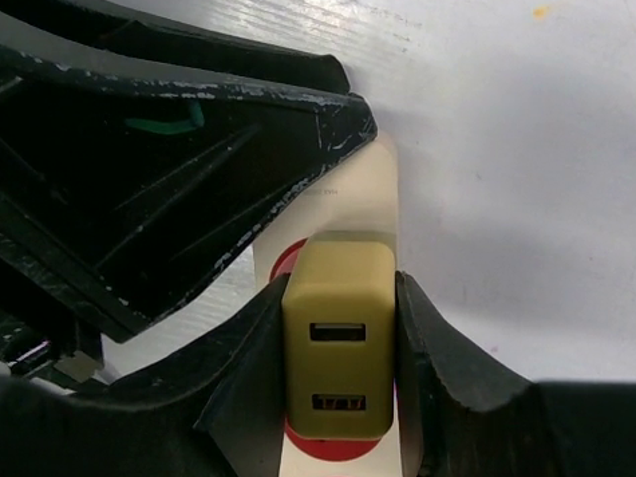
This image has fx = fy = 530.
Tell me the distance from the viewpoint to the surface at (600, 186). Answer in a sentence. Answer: Measured from the camera, the surface at (600, 186) is 15.8 centimetres away.
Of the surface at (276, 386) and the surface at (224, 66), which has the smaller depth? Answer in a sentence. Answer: Looking at the surface at (276, 386) and the surface at (224, 66), what sits nearer the lens is the surface at (276, 386).
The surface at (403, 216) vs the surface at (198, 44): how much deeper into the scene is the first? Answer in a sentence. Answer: The surface at (403, 216) is more remote from the camera than the surface at (198, 44) by 4.1 centimetres.
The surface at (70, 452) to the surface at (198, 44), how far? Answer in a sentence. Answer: Measured point to point, the surface at (70, 452) and the surface at (198, 44) are 11.2 centimetres apart.
